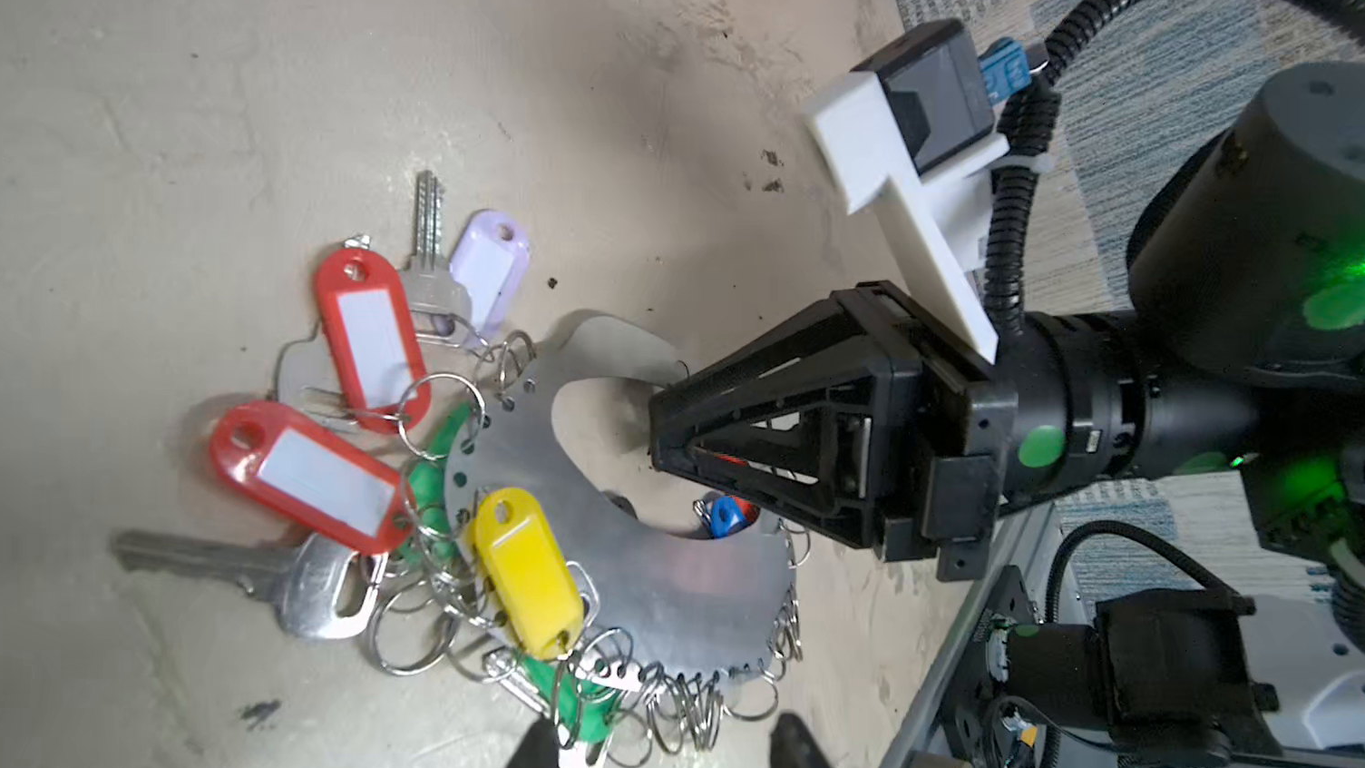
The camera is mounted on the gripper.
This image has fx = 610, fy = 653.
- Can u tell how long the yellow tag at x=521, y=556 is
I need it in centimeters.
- Lengthwise, the yellow tag at x=521, y=556 comes in at around 4.9 cm.
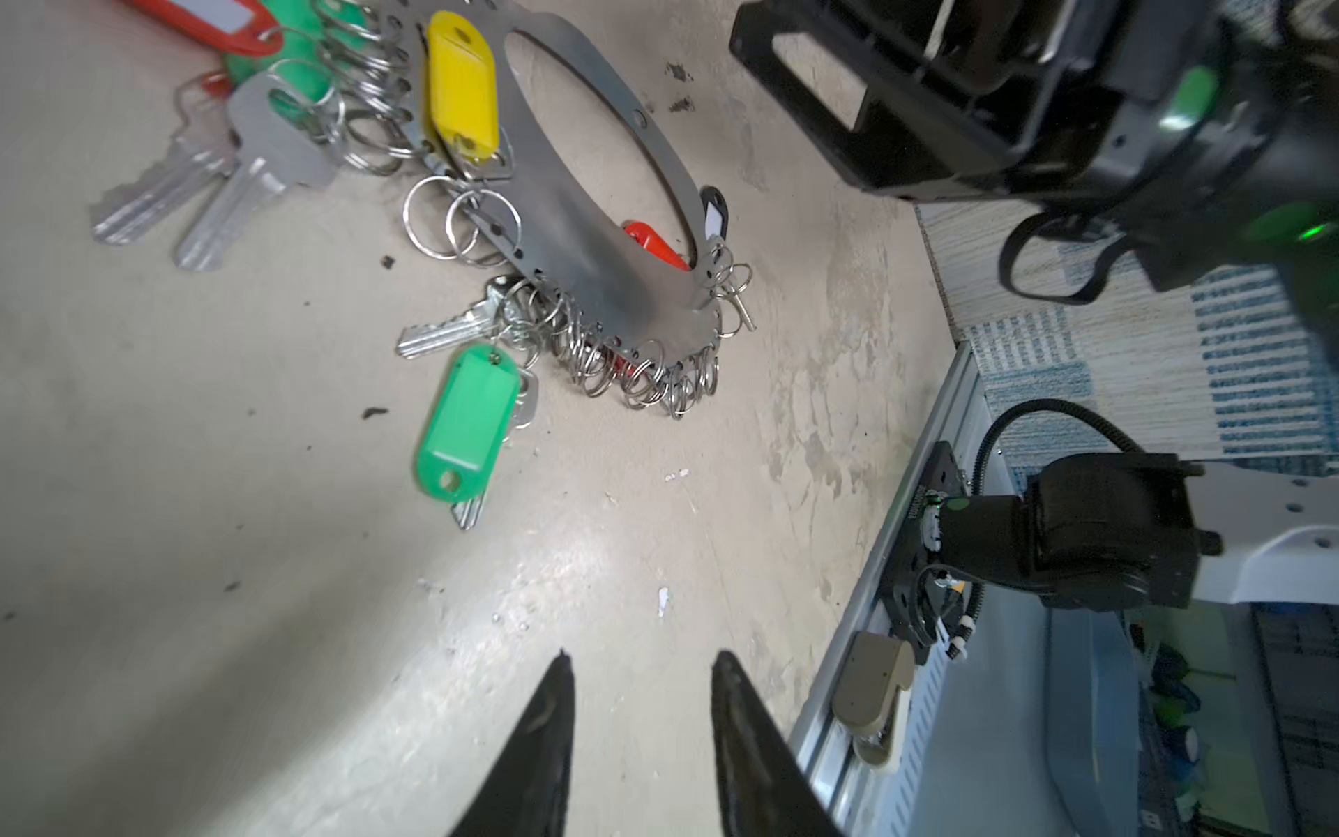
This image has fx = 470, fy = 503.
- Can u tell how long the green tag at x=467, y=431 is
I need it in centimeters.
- Lengthwise, the green tag at x=467, y=431 comes in at around 4.8 cm.
